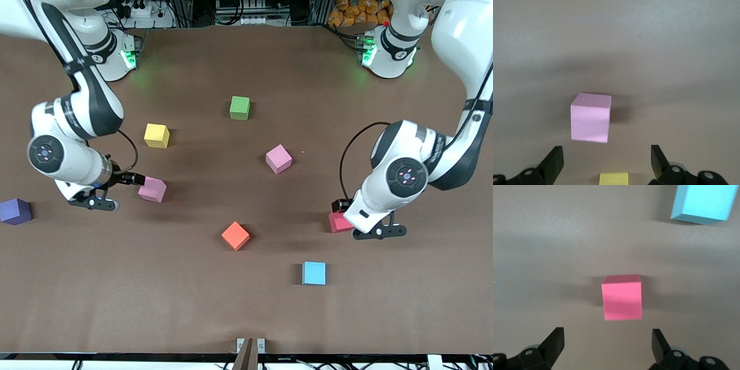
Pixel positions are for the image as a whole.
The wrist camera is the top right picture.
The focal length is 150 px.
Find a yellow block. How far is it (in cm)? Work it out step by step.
Location: (613, 179)
Opposite edges: (599, 178), (628, 178)
Apparent size = 628 - 599 = 29 px
Actual size ≈ 6.3 cm
Distance from the camera = focal length * actual size / apparent size = 150 * 6.3 / 29 = 32.6 cm
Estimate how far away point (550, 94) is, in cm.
27.9
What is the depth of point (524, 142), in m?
0.314
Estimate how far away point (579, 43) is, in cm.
24.7
